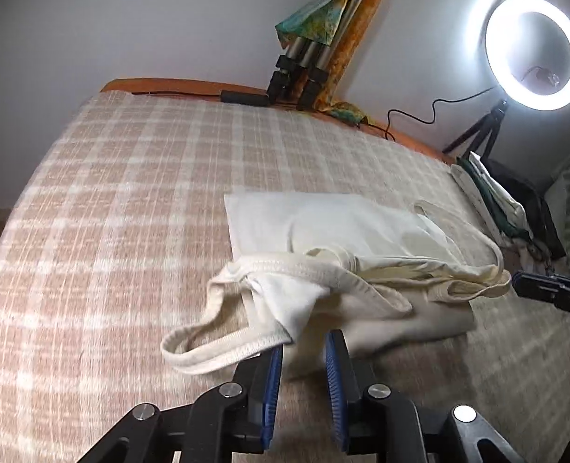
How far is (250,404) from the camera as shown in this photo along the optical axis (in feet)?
0.227

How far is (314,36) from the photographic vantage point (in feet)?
1.057

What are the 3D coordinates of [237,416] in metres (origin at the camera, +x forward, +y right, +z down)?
(0.065, -0.014, 0.050)

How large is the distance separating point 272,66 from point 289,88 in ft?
0.186

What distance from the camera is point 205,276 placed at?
182 millimetres

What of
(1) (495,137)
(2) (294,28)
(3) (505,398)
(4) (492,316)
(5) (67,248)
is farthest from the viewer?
(1) (495,137)

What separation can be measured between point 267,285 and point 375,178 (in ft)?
0.833

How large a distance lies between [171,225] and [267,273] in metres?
0.099

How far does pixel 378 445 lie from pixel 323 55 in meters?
0.424

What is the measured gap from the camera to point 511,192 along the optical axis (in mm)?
359

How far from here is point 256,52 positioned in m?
0.380

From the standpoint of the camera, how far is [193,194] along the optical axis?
227 mm

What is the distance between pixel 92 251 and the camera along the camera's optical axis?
165 mm

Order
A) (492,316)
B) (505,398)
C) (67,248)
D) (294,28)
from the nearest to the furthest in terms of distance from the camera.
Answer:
1. (67,248)
2. (505,398)
3. (492,316)
4. (294,28)

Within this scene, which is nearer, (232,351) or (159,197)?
(232,351)

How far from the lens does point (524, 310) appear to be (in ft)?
0.957

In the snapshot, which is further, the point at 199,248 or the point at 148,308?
the point at 199,248

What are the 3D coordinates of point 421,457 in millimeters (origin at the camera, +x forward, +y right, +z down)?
(42, 29, 48)

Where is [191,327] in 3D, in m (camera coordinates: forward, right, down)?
(0.155, -0.056, 0.056)

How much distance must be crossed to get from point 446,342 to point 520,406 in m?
0.142

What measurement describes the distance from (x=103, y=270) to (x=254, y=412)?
14.8cm

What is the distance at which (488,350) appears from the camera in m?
0.216

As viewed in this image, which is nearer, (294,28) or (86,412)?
(86,412)
